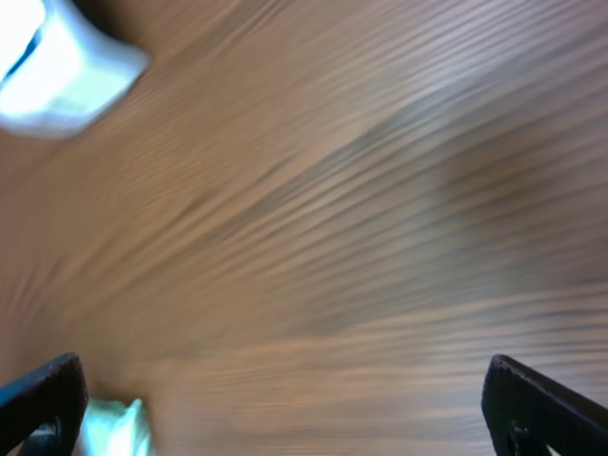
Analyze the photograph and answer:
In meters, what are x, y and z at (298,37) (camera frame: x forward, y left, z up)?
(0.243, 0.004, 0.113)

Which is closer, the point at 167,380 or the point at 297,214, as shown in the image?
the point at 297,214

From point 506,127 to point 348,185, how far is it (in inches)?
3.51

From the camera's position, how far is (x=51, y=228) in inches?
14.48

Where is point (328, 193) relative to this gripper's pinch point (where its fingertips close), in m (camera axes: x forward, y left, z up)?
(0.165, -0.020, 0.056)

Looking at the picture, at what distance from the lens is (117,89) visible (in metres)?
0.29

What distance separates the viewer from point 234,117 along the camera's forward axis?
271mm

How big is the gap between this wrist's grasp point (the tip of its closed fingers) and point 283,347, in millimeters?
214

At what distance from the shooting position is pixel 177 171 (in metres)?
0.30

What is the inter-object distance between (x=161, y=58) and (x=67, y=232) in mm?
186

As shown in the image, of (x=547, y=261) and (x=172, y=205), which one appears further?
(x=172, y=205)

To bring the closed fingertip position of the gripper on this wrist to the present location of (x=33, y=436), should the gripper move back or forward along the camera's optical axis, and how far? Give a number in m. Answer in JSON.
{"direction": "back", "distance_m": 0.019}

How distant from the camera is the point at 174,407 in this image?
1.193 ft

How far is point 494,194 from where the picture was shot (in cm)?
22.6

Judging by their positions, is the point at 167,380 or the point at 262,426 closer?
the point at 262,426

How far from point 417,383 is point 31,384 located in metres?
0.24

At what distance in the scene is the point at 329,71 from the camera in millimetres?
241

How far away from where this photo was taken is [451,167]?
0.23 m

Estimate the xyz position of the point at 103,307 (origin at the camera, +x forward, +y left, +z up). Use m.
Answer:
(0.367, 0.184, -0.073)

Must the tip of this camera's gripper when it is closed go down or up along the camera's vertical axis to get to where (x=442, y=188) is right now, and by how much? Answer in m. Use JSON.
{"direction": "up", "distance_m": 0.057}

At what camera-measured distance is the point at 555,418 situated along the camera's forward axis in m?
0.07

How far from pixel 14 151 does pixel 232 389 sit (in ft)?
0.95

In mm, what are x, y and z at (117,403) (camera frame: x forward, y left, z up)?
(394, 184, -173)

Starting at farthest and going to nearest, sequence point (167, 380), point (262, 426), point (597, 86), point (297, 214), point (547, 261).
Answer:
point (167, 380) > point (262, 426) > point (297, 214) > point (547, 261) > point (597, 86)

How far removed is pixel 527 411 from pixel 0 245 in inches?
18.92

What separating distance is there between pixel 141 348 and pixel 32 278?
14.4 centimetres

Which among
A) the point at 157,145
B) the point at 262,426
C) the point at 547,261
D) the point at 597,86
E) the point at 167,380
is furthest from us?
the point at 167,380
